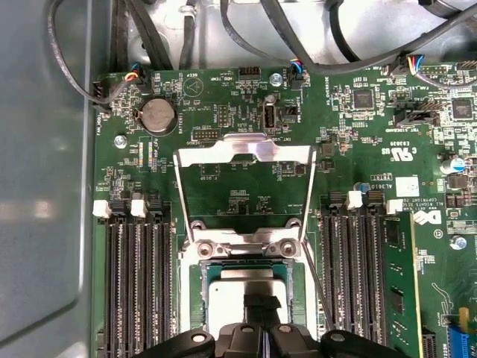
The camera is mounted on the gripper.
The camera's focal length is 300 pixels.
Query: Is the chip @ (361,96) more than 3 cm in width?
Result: Nope.
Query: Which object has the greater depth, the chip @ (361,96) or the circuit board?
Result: The chip.
